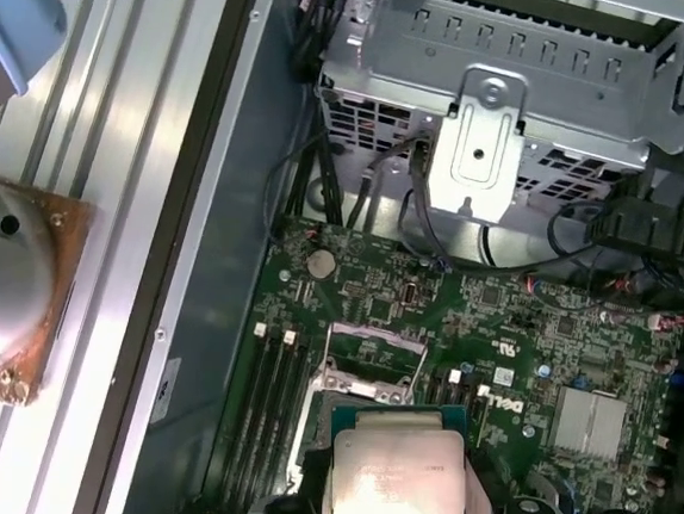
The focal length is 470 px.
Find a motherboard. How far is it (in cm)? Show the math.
Location: (359, 323)
Opposite edges: (239, 360), (660, 419)
Apparent size = √((660 − 239)² + (419 − 360)²) = 425 px
Real size ≈ 30.1 cm
Distance = focal length × real size / apparent size = 470 × 30.1 / 425 = 33.3 cm
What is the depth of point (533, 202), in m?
0.36
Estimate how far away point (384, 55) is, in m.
0.27
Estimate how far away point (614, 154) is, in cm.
26.8
